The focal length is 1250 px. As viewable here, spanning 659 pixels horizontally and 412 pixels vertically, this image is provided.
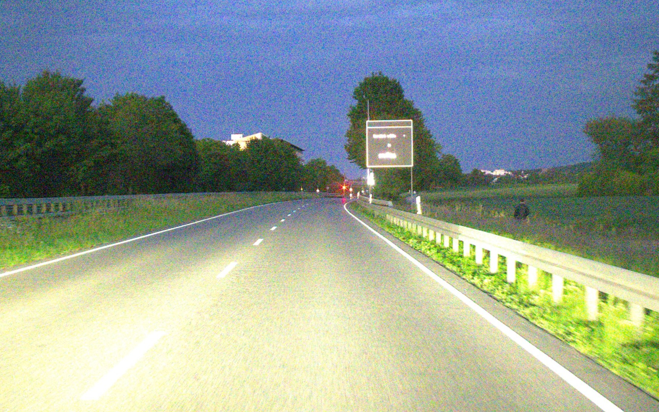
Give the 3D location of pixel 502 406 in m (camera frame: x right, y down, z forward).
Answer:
(1.22, 1.40, 8.75)

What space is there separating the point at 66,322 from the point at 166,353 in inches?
116

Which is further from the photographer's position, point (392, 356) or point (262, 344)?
point (262, 344)

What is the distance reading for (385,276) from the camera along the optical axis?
20.7m

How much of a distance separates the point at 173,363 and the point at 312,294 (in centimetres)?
686

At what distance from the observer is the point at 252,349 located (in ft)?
38.1

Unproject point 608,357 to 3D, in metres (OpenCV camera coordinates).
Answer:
(2.53, 1.37, 11.31)

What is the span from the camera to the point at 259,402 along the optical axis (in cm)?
882

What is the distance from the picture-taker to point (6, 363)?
10.5 m

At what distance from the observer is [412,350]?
37.7 ft

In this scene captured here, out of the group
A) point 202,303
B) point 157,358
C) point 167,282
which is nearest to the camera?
point 157,358

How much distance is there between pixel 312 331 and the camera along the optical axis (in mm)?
12989

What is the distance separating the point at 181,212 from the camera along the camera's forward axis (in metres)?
52.5

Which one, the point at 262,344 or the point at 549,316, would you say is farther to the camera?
the point at 549,316

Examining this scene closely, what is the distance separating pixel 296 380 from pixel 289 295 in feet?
24.5

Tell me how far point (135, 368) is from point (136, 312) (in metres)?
4.50

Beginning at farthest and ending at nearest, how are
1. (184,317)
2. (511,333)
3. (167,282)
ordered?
(167,282) > (184,317) > (511,333)

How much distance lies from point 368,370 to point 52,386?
2.56m

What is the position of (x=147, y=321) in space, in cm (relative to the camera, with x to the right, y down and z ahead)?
(-203, 129, 1396)

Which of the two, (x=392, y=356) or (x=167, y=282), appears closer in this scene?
(x=392, y=356)

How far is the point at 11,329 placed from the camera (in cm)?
1291

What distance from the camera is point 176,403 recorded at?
8.74m

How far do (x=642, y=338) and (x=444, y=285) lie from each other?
23.7ft
